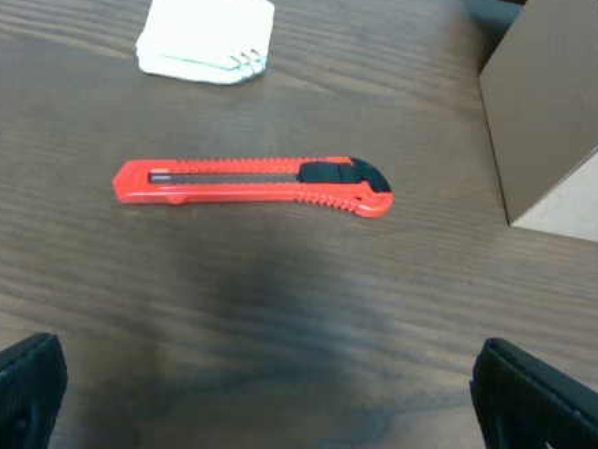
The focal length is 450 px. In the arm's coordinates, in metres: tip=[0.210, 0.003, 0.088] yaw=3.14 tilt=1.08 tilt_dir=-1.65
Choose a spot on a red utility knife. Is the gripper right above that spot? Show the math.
Red utility knife: pixel (340, 183)
Going straight down, the gripper lands at: (230, 432)
Gap right in the image ≈ 0.052 m
Gap up in the image ≈ 0.121 m
Image right, in the arm's axes = (cos(yaw), sin(yaw)) = (cos(3.14), sin(3.14)) = (-1.000, 0.002)
Image up, in the arm's axes = (-sin(yaw), cos(yaw)) = (-0.002, -1.000)
Move = gap right × image right + gap up × image up = 0.052 × (-1.000, 0.002) + 0.121 × (-0.002, -1.000) = (-0.052, -0.121) m
Target = tip + move = (0.210, 0.003) + (-0.052, -0.121) = (0.158, -0.118) m
Distance to move = √((-0.052)² + (-0.121)²) = 0.132 m
Lined up (within 0.02 m)? 0.132 ≥ 0.02, so no
